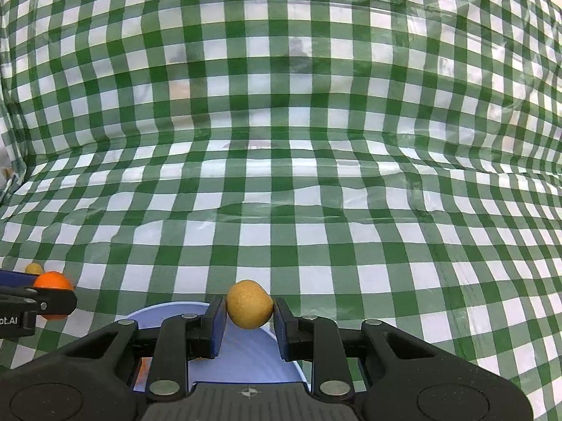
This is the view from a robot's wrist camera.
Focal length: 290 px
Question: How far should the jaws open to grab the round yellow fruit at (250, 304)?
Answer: 2.1 centimetres

